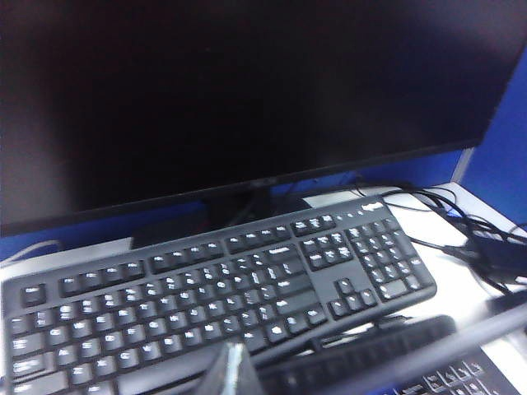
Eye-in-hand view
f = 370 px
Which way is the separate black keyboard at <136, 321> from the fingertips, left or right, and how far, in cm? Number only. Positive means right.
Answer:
-11.9
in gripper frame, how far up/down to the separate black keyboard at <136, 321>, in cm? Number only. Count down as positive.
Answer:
19.3
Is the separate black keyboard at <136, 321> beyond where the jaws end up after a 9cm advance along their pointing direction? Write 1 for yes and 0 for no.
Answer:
1
